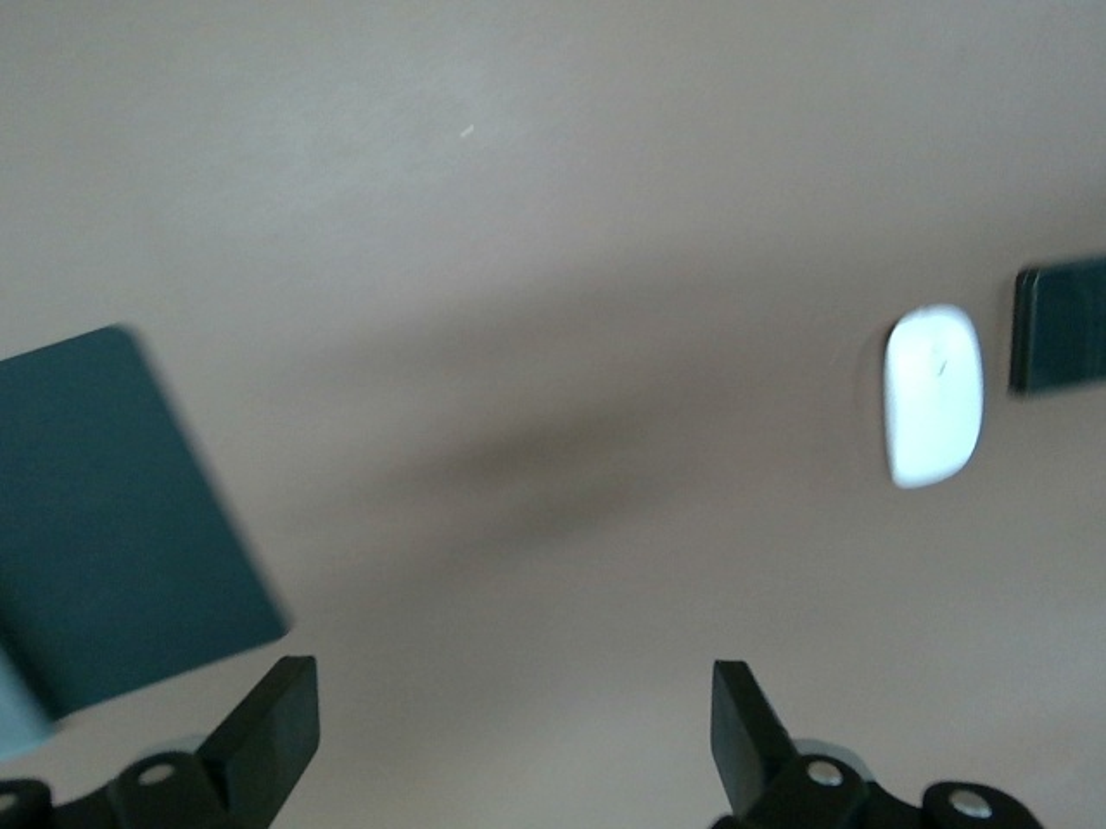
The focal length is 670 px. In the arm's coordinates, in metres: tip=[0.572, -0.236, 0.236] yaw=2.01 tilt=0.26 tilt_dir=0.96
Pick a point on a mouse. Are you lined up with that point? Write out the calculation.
Mouse: pixel (935, 361)
Where the gripper would land: (484, 401)
Offset right in the image ≈ 0.280 m
Offset up in the image ≈ 0.012 m
Image right, in the arm's axes = (cos(yaw), sin(yaw)) = (cos(2.01), sin(2.01)) = (-0.425, 0.905)
Image up, in the arm's axes = (-sin(yaw), cos(yaw)) = (-0.905, -0.425)
Move = offset right × image right + offset up × image up = 0.280 × (-0.425, 0.905) + 0.012 × (-0.905, -0.425) = (-0.130, 0.248) m
Goal = tip + move = (0.572, -0.236) + (-0.130, 0.248) = (0.442, 0.012) m
Length of the move = √((-0.130)² + 0.248²) = 0.280 m
Lined up (within 0.02 m)? 0.280 ≥ 0.02, so no
